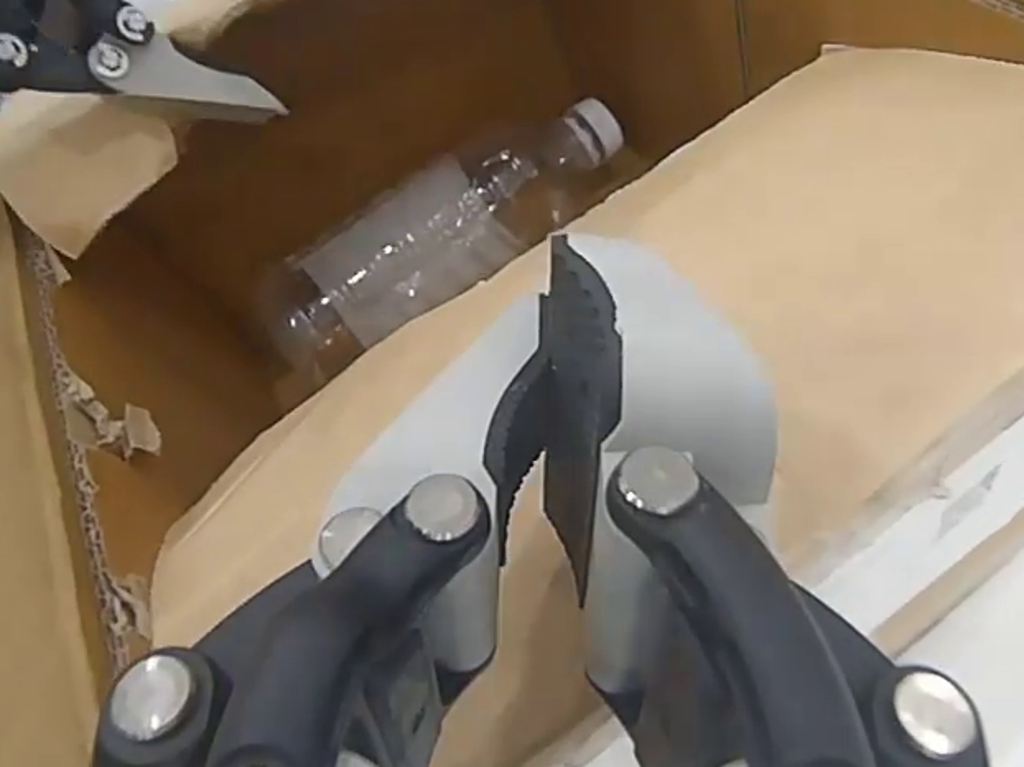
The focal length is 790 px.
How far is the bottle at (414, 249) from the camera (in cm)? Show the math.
Actual size ≈ 17.9 cm
Endpoints: (271, 343), (614, 119)
Apparent size = √((614 - 271)² + (343 - 119)²) = 410 px
Distance from the camera = focal length · actual size / apparent size = 790 · 17.9 / 410 = 34.5 cm
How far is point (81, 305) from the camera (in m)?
0.23
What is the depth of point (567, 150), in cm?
35.9
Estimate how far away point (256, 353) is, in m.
0.34
